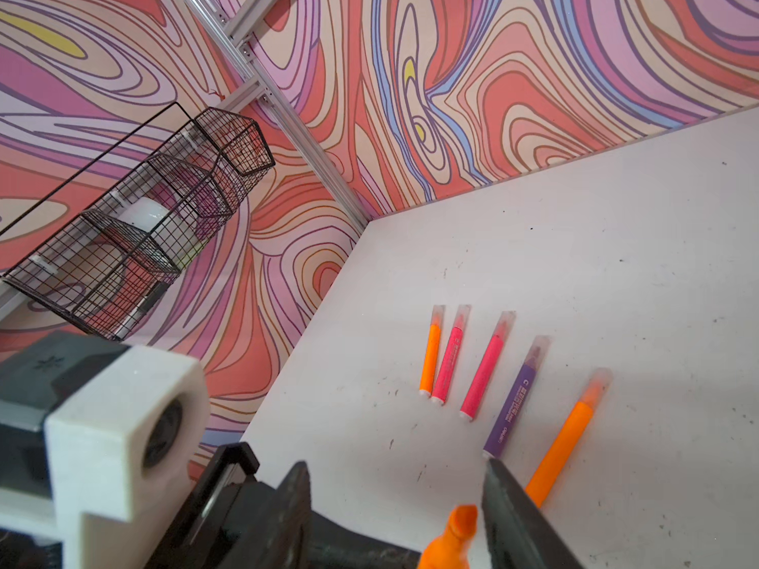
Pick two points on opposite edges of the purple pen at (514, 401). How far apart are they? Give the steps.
Physical size ≈ 13.7 cm
Edges: (489, 457), (544, 336)
Apparent size = √((544 − 489)² + (457 − 336)²) = 133 px
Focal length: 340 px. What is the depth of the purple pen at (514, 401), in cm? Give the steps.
Distance from the camera = focal length × physical size ÷ apparent size = 340 × 13.7 ÷ 133 = 35.0 cm
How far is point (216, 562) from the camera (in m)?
0.127
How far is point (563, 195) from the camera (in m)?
0.525
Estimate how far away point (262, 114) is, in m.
0.749
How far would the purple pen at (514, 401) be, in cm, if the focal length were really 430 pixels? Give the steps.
Distance from the camera = focal length × physical size ÷ apparent size = 430 × 13.7 ÷ 133 = 44.3 cm
